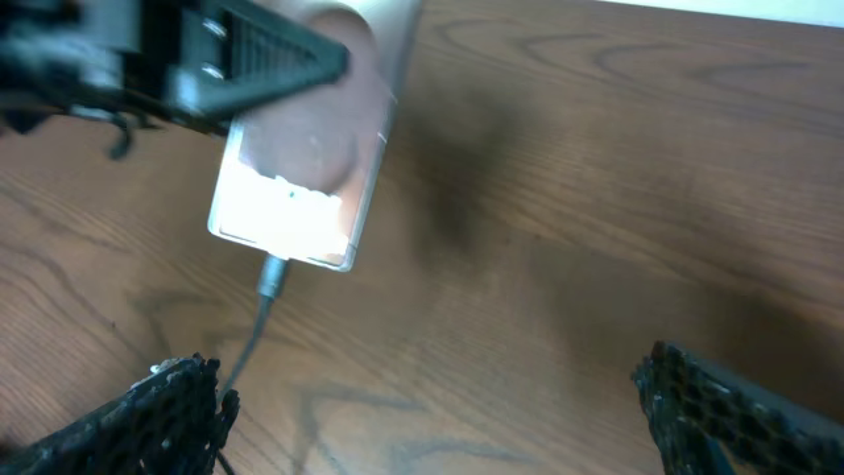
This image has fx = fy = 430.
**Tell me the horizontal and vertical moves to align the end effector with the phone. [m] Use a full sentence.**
In the wrist camera view, aligning the jaws with the phone takes a move of 0.059 m to the left and 0.022 m up.

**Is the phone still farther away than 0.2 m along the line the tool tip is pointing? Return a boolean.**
false

